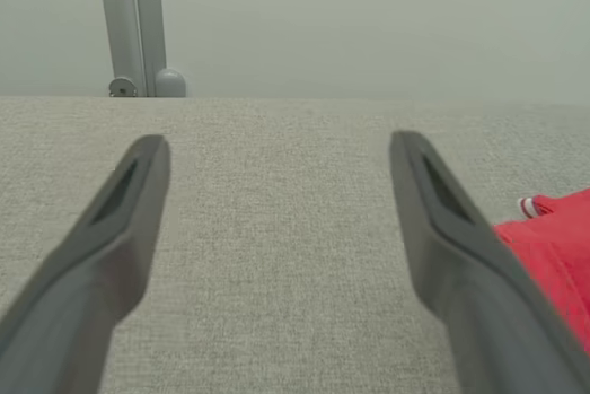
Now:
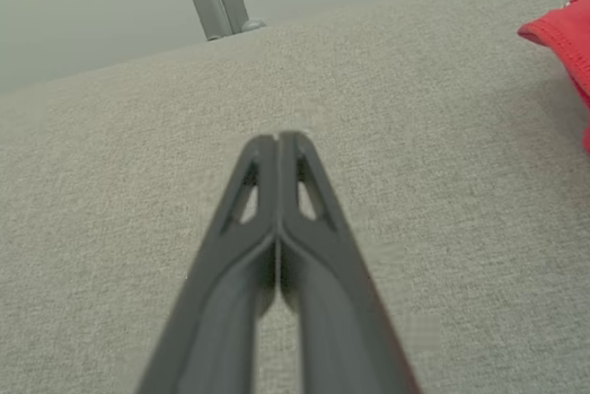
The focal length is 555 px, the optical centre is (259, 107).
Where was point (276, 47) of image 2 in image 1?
[178, 138]
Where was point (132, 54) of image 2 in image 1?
[23, 73]
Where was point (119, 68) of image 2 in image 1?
out of view
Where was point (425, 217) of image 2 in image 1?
out of view
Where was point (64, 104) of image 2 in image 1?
out of view
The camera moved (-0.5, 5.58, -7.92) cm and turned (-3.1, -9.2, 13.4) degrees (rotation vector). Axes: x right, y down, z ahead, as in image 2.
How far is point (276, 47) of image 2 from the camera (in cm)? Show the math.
Match in image 1: (178, 138)
Lens distortion: small
Corrected for the turn = (178, 138) rotated by (3.1, 9.2, -13.4) degrees = (273, 115)
Parallax in y = 115 - 47 = 68 px
Pixels from centre = 115 - 107 = 8 px
Depth = (focal length · move down - pixels from centre · move ahead) / parallax = (555 · 5.58 - 8 · (-7.92)) / 68 = (3096.9 - (-63.36)) / 68 = 3160.26 / 68 = 46.5 cm
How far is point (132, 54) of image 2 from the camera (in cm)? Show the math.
Match in image 1: (23, 73)
Lens distortion: small
Corrected for the turn = (23, 73) rotated by (3.1, 9.2, -13.4) degrees = (116, 88)
Parallax in y = 88 - 54 = 34 px
Pixels from centre = 88 - 107 = -19 px
Depth = (focal length · move down - pixels from centre · move ahead) / parallax = (555 · 5.58 - (-19) · (-7.92)) / 34 = (3096.9 - 150.48) / 34 = 2946.42 / 34 = 86.7 cm
